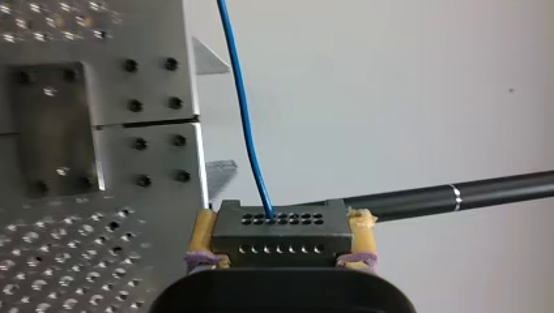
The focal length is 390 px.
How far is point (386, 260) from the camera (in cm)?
40.3
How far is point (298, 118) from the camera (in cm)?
36.4
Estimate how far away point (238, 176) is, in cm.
36.9
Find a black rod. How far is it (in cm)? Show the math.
Location: (393, 205)
Edges: (448, 184), (452, 210)
Span in pixels = √((452 − 448)² + (210 − 184)²) = 26 px
Real span ≈ 2.7 cm
Depth = focal length × real span ÷ span in pixels = 390 × 2.7 ÷ 26 = 40.5 cm
